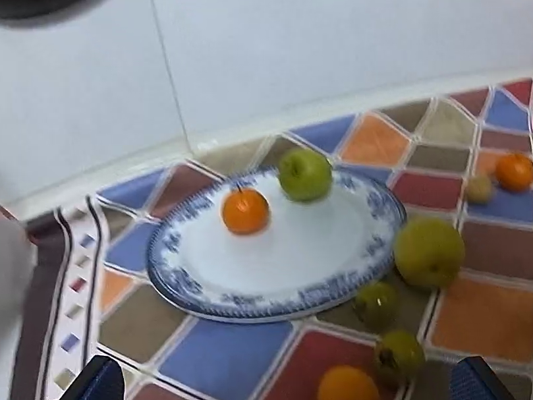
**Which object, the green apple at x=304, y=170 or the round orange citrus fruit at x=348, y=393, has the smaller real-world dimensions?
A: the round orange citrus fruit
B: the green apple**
A: the round orange citrus fruit

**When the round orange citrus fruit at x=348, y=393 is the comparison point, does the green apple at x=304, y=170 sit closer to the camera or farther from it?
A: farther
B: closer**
A: farther

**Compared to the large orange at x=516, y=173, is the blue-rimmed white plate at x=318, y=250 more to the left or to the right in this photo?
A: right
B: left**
B: left

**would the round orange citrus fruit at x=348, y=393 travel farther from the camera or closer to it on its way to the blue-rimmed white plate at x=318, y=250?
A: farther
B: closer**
A: farther

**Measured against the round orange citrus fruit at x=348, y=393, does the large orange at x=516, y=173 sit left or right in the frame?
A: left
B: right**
B: right

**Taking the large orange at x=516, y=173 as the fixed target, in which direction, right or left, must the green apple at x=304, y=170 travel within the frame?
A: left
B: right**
B: right

